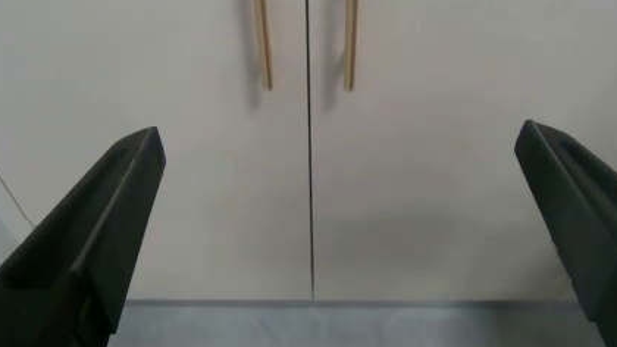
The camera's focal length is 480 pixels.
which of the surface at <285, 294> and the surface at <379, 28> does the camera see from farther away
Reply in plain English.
The surface at <285, 294> lies farther out.
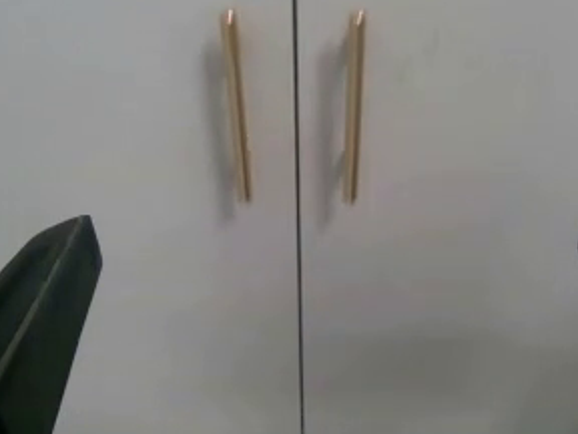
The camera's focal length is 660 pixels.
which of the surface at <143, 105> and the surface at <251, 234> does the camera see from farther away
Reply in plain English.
The surface at <251, 234> lies farther out.
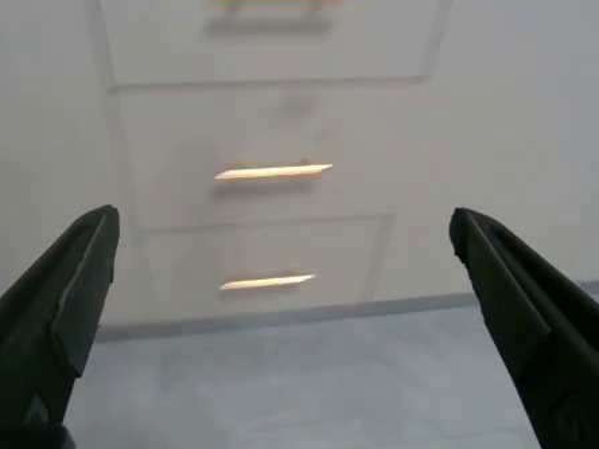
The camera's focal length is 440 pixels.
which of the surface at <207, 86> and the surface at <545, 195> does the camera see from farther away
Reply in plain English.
The surface at <545, 195> lies farther out.
